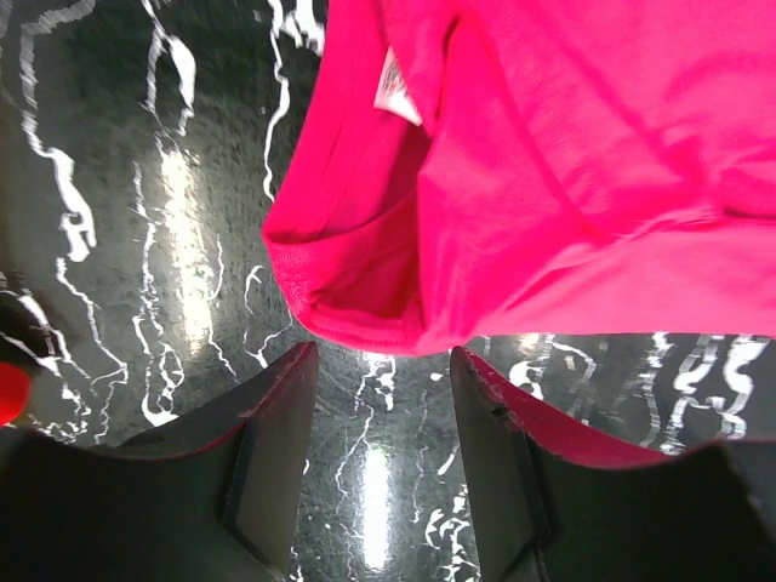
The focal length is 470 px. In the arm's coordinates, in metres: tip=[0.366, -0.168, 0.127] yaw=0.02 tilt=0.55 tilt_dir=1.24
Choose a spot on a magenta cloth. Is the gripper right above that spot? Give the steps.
Magenta cloth: pixel (580, 187)
Spot straight below the gripper: (344, 264)
Error right in the image ≈ 0.123 m
Error up in the image ≈ 0.039 m
Image right, in the arm's axes = (cos(yaw), sin(yaw)) = (cos(0.02), sin(0.02)) = (1.000, 0.020)
Image up, in the arm's axes = (-sin(yaw), cos(yaw)) = (-0.020, 1.000)
Move = error right * image right + error up * image up = 0.123 * (1.000, 0.020) + 0.039 * (-0.020, 1.000) = (0.122, 0.041) m
New position = tip + move = (0.366, -0.168) + (0.122, 0.041) = (0.488, -0.127) m
Length of the move = sqrt(0.122^2 + 0.041^2) = 0.129 m
Lined up (within 0.02 m)? 0.129 >= 0.02, so no
